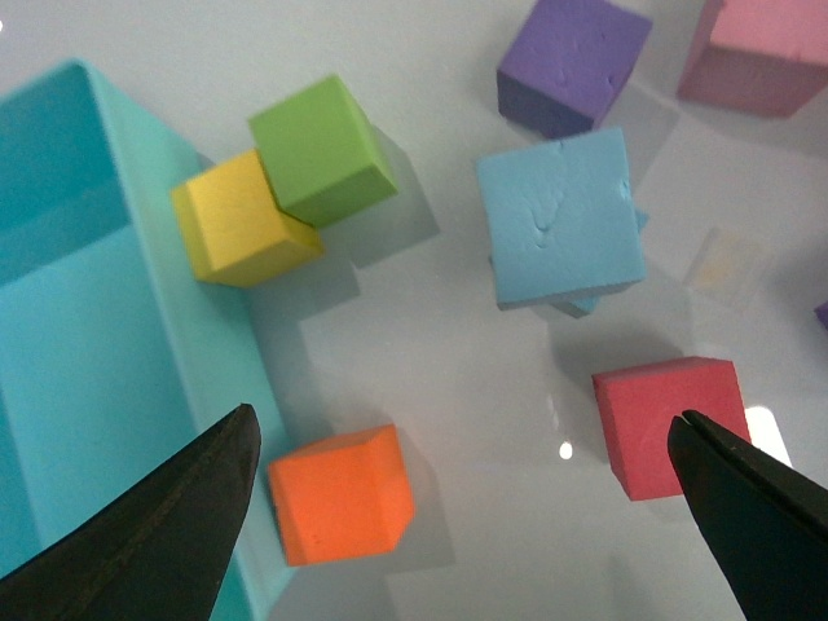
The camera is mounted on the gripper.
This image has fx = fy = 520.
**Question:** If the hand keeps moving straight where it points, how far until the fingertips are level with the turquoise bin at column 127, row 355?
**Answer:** The turquoise bin at column 127, row 355 is 238 millimetres ahead.

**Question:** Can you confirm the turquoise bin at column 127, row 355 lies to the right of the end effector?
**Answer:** No.

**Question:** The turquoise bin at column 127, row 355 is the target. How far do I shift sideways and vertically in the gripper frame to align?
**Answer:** Go 220 millimetres left and 144 millimetres down.

